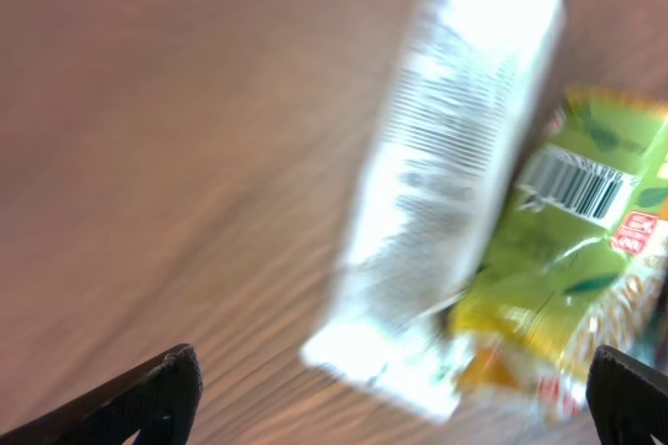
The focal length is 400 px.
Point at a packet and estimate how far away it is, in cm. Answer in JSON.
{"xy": [559, 298], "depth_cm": 16.0}
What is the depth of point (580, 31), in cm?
18.3
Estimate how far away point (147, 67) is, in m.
0.219
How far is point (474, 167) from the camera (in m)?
0.167
